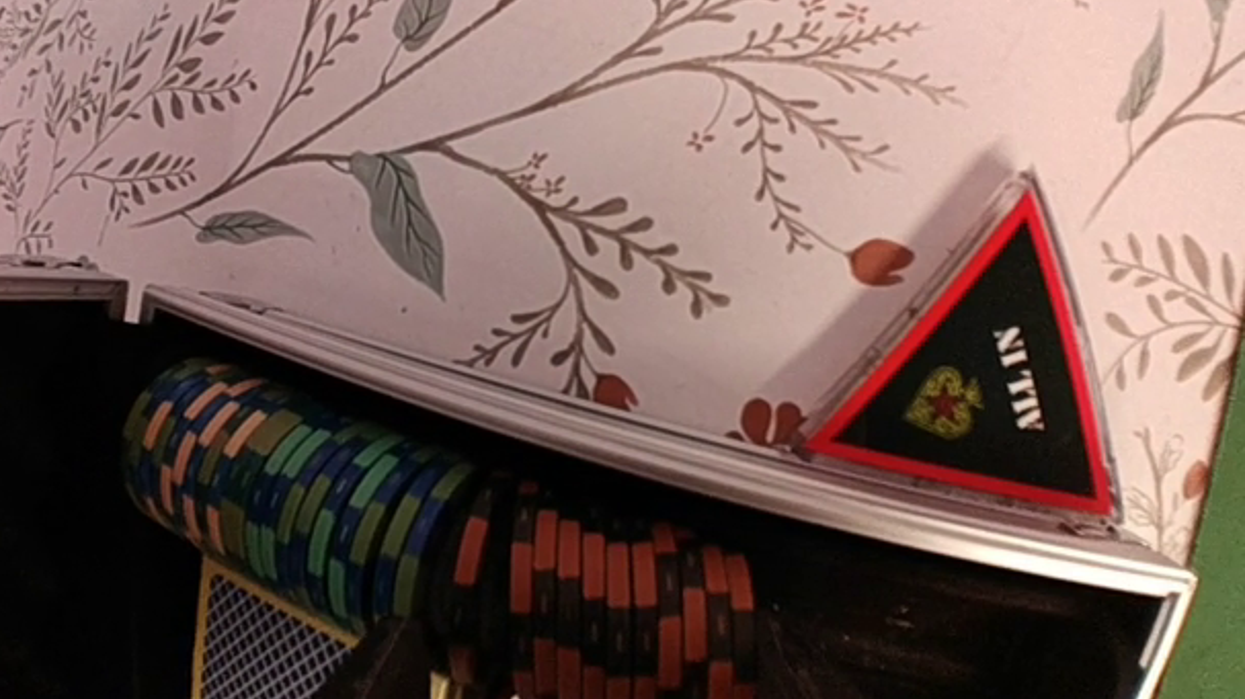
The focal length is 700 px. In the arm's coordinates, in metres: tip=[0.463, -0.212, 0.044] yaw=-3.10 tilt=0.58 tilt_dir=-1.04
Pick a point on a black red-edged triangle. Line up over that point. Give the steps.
Black red-edged triangle: at (979, 406)
Where the gripper would land: (585, 650)
Offset right in the picture ~ 0.061 m
Offset up in the picture ~ 0.033 m
Picture right, in the arm's axes = (cos(yaw), sin(yaw)) = (cos(-3.10), sin(-3.10)) = (-0.999, -0.042)
Picture up, in the arm's axes = (-sin(yaw), cos(yaw)) = (0.042, -0.999)
Move = offset right * picture right + offset up * picture up = 0.061 * (-0.999, -0.042) + 0.033 * (0.042, -0.999) = (-0.060, -0.036) m
Goal = tip + move = (0.463, -0.212) + (-0.060, -0.036) = (0.403, -0.248) m
Distance to move = sqrt((-0.060)**2 + (-0.036)**2) = 0.070 m
Already lined up (within 0.02 m)? 0.070 >= 0.02, so no
